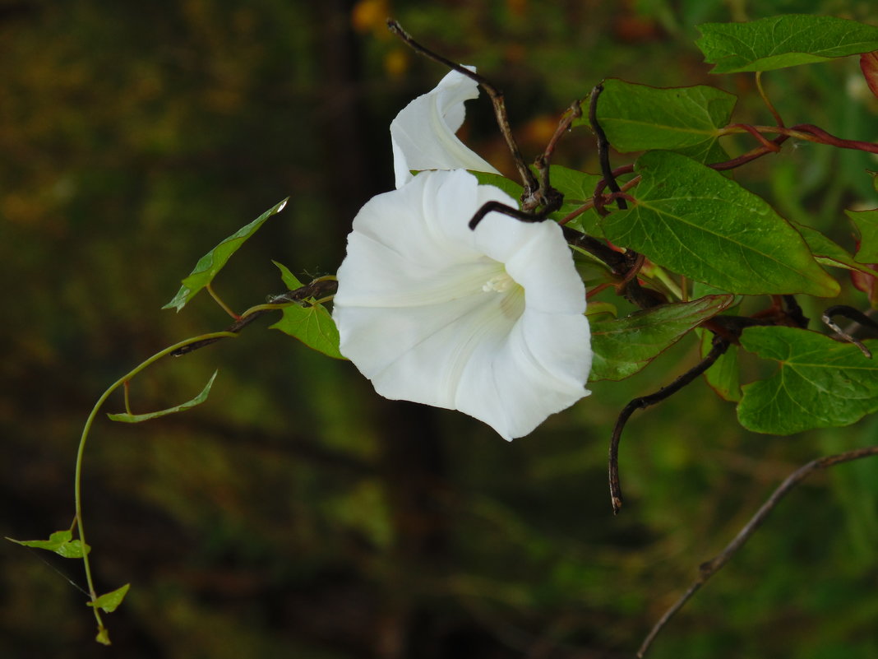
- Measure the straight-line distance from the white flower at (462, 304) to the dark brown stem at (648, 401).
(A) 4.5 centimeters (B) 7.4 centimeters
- (A)
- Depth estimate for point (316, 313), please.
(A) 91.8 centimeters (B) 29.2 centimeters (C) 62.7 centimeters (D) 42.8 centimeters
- (B)
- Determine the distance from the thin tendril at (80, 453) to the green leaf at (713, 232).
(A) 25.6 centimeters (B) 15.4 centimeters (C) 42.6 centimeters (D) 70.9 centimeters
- (B)
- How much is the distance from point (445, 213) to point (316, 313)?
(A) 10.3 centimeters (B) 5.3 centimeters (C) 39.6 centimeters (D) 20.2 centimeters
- (B)
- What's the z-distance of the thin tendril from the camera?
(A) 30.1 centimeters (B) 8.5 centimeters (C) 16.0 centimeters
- (A)
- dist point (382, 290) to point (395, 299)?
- 0.5 centimeters
